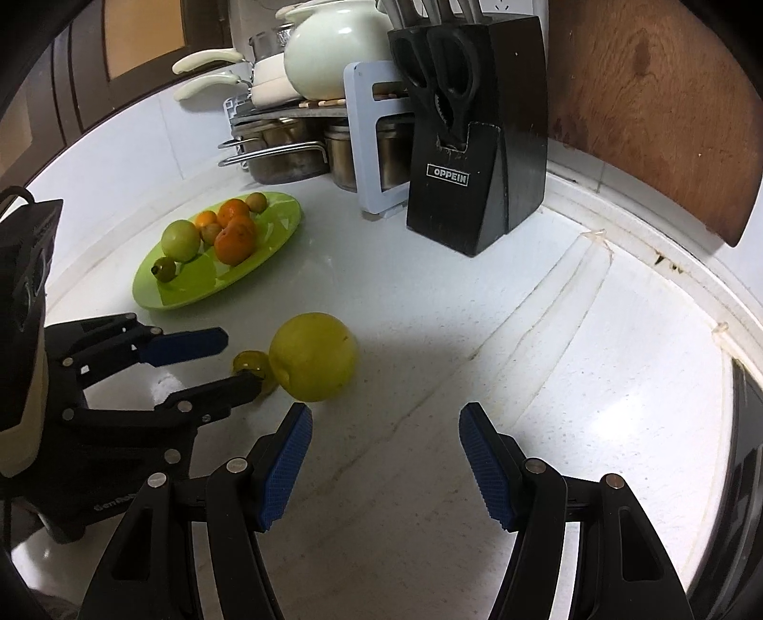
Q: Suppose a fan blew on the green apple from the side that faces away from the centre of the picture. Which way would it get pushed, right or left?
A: right
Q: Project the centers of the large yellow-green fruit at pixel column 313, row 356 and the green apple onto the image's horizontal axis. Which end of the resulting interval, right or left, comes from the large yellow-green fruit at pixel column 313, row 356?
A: right
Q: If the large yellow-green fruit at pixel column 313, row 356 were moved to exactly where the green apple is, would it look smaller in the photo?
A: yes
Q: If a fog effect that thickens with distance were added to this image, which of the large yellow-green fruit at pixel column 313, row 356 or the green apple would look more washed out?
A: the green apple
